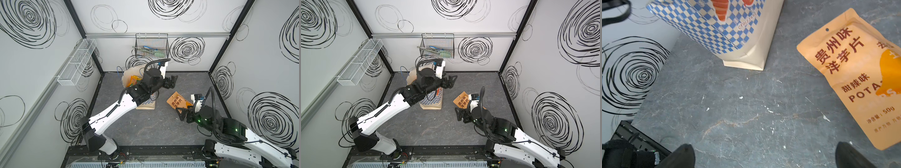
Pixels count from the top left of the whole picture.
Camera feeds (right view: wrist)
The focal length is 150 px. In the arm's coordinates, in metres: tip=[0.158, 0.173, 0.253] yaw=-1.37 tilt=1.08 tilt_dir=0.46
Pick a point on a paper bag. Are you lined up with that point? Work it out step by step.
Paper bag: pixel (716, 11)
Spot straight below the gripper: (820, 158)
Offset right in the picture: about -0.120 m
Offset up in the picture: about 0.231 m
Picture right, in the arm's axes = (cos(yaw), sin(yaw)) = (cos(-1.37), sin(-1.37)) = (0.199, -0.980)
Picture up, in the arm's axes = (-sin(yaw), cos(yaw)) = (0.980, 0.199)
Move = offset right * picture right + offset up * picture up = -0.120 * (0.199, -0.980) + 0.231 * (0.980, 0.199) = (0.202, 0.164) m
Goal = tip + move = (0.158, 0.173) + (0.202, 0.164) = (0.360, 0.337) m
Length of the move = sqrt(0.202^2 + 0.164^2) = 0.260 m
Lined up (within 0.02 m)? 0.260 >= 0.02, so no
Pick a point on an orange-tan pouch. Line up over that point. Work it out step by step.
Orange-tan pouch: pixel (881, 79)
Spot straight below the gripper: (820, 158)
Offset right in the picture: about 0.129 m
Offset up in the picture: about 0.107 m
Picture right, in the arm's axes = (cos(yaw), sin(yaw)) = (cos(-1.37), sin(-1.37)) = (0.199, -0.980)
Picture up, in the arm's axes = (-sin(yaw), cos(yaw)) = (0.980, 0.199)
Move = offset right * picture right + offset up * picture up = 0.129 * (0.199, -0.980) + 0.107 * (0.980, 0.199) = (0.131, -0.105) m
Goal = tip + move = (0.158, 0.173) + (0.131, -0.105) = (0.289, 0.068) m
Length of the move = sqrt(0.131^2 + (-0.105)^2) = 0.168 m
Lined up before moving (within 0.02 m)? 0.168 >= 0.02, so no
